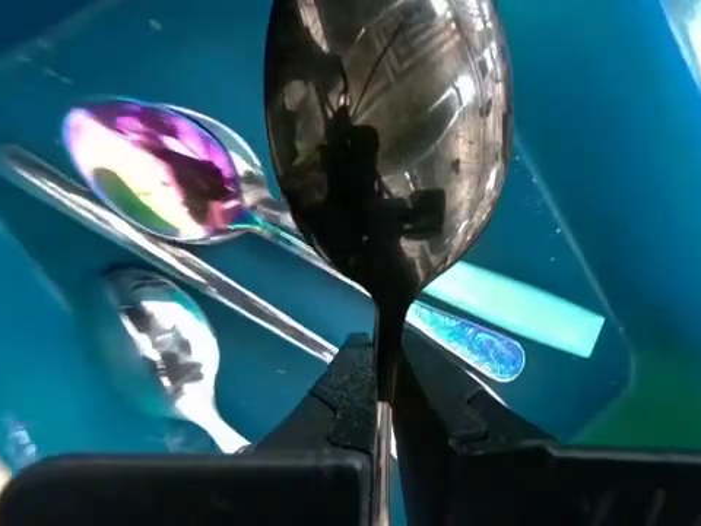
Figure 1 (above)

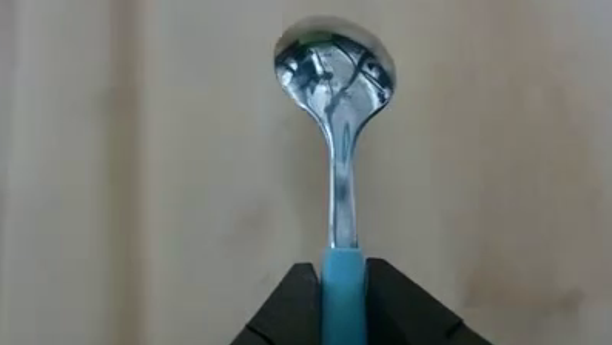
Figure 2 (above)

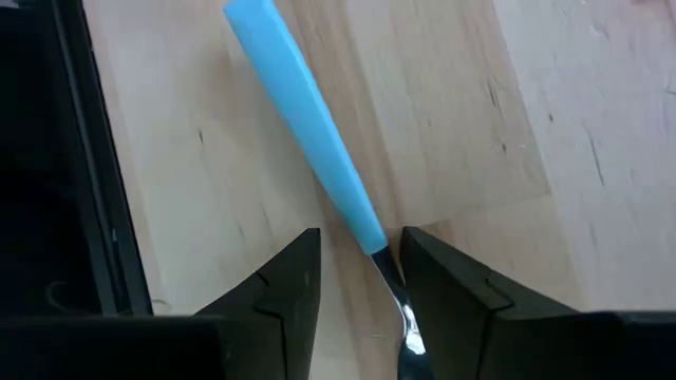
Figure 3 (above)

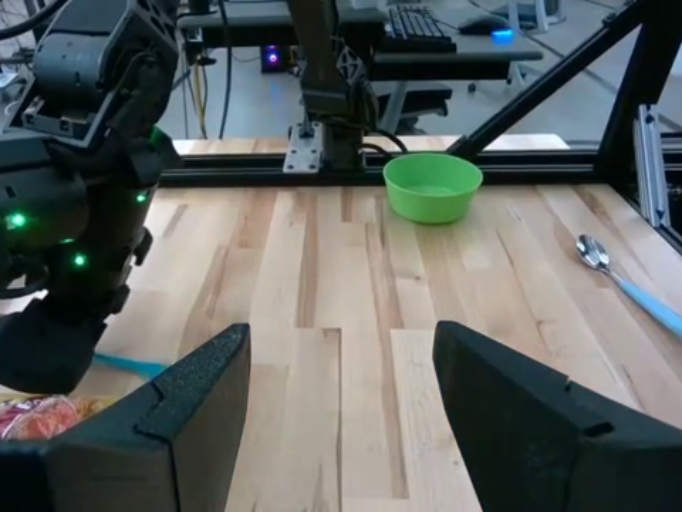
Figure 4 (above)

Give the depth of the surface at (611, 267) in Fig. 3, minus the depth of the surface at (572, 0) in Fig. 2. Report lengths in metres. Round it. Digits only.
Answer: -0.08
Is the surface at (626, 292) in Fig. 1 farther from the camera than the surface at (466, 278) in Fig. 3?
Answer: Yes.
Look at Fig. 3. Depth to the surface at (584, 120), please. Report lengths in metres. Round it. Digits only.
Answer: 0.10
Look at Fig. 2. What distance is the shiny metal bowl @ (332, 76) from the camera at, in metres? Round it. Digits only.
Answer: 0.12
